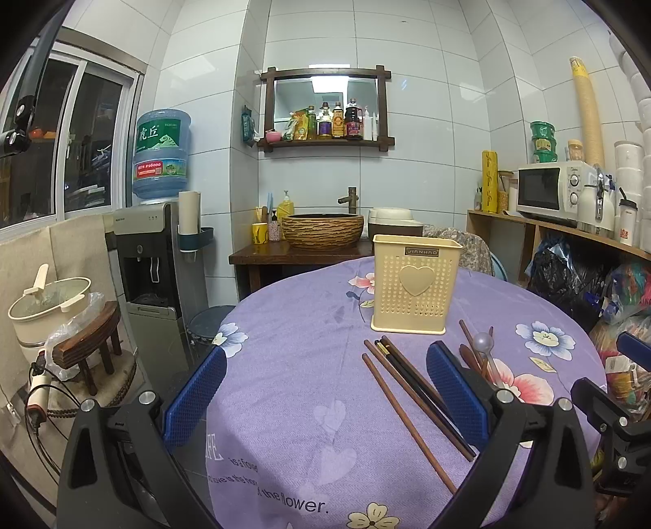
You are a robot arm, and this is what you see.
farther of point 519,280 and point 309,474: point 519,280
farther from viewpoint point 259,442 vs point 512,250: point 512,250
point 303,263 observed depth (mm): 1010
point 512,250 to point 428,124 dist (mm): 898
